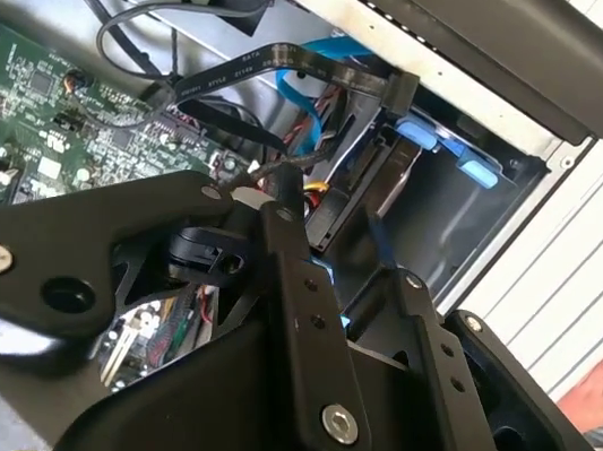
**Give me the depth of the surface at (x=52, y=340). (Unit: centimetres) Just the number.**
6.1

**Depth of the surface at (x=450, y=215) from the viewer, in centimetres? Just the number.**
22.6

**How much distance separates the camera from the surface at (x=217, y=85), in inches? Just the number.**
5.5

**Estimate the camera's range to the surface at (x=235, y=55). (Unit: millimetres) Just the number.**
212

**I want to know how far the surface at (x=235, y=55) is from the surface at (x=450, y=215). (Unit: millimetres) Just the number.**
132

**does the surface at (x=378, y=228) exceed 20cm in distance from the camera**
no

